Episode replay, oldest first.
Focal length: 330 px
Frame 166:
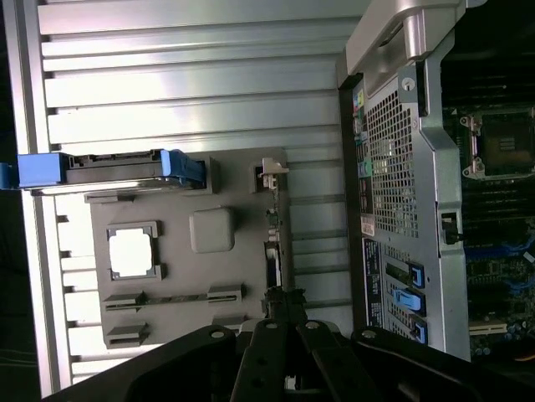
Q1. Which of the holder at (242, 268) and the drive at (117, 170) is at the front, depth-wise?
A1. drive

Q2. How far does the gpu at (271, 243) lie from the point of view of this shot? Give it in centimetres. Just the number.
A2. 30.0

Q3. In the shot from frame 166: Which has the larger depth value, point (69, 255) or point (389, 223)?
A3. point (69, 255)

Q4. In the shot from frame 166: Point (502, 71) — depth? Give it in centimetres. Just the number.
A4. 35.1

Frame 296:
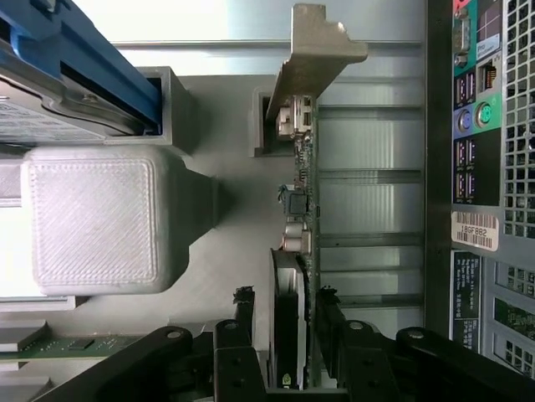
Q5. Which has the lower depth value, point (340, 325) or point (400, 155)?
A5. point (340, 325)

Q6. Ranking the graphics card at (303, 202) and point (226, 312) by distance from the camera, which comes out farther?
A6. point (226, 312)

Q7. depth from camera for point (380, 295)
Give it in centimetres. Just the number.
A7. 20.9

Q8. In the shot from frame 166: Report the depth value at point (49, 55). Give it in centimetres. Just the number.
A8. 36.4

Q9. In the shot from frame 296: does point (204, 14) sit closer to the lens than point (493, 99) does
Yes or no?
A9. No

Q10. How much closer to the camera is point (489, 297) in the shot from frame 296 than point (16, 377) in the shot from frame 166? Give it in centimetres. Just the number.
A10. 104.4

